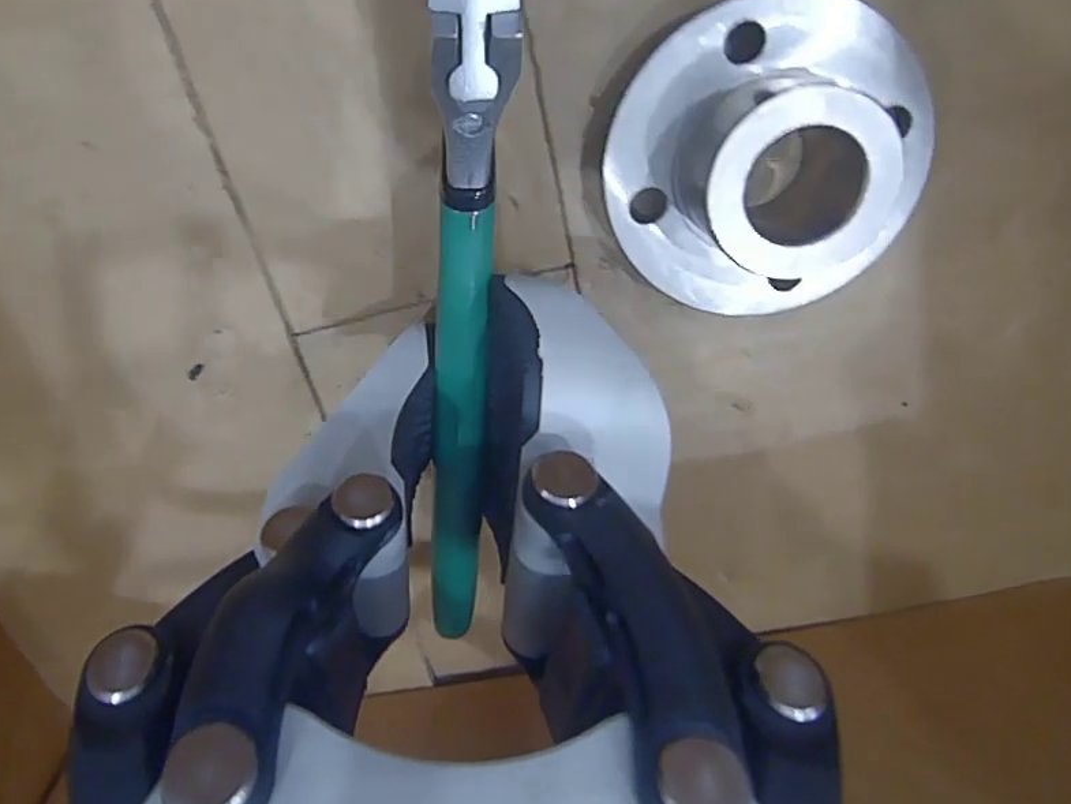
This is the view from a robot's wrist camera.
Query: Is the metal flange narrow enough for fingers limited to a 4 cm opening?
Result: no
Query: Would the metal flange have to shift to the right or to the left to be centred horizontally in the shot?
Result: left
